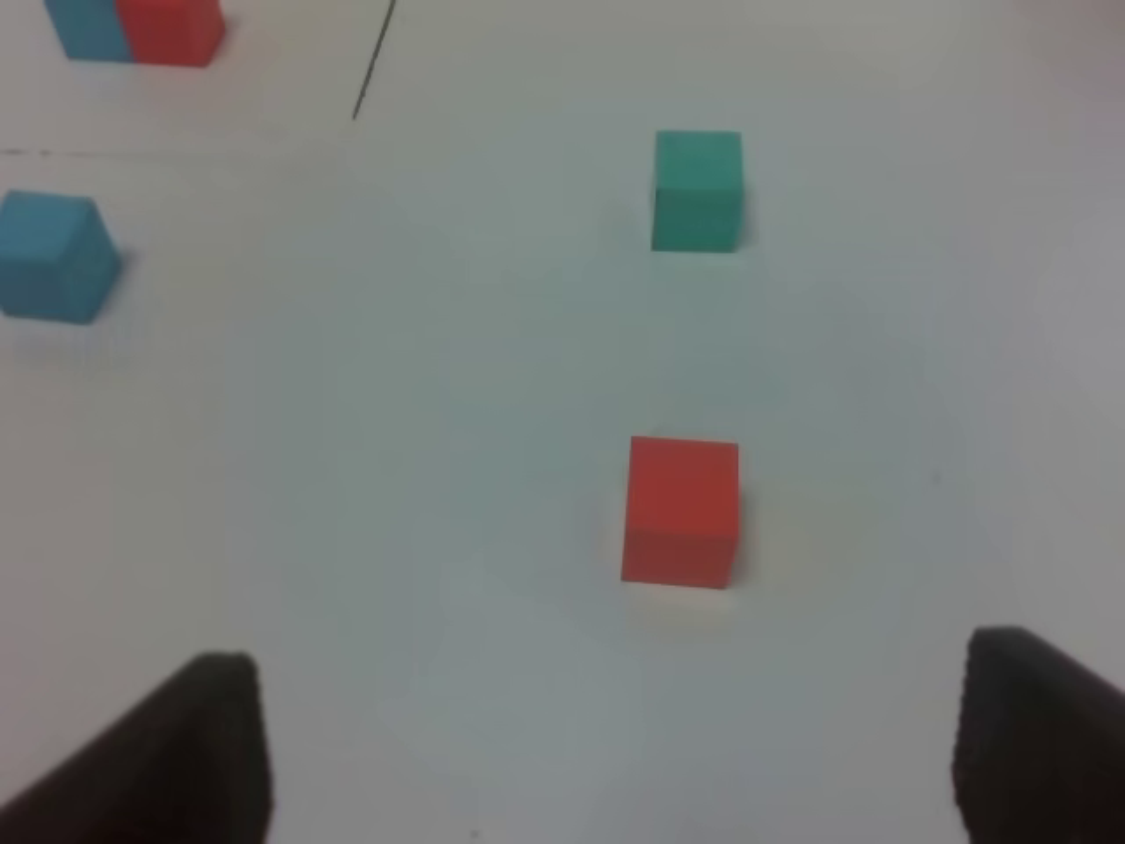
Query: please estimate depth for the loose teal-green cube seen at (698, 192)
Reply in plain English.
Result: Its depth is about 49.4 centimeters.
Query: What's the depth to the loose red cube seen at (684, 510)? Reply in plain English.
Result: It's roughly 37.7 centimeters from the lens.
Query: The loose teal-green cube seen at (698, 192) — how wide is it in reality? Reply in plain English.
Result: Approximately 4.0 centimeters.
Query: Hey, how wide's the loose red cube seen at (684, 510)? Reply in plain English.
Result: About 4.0 centimeters, judging by the image.
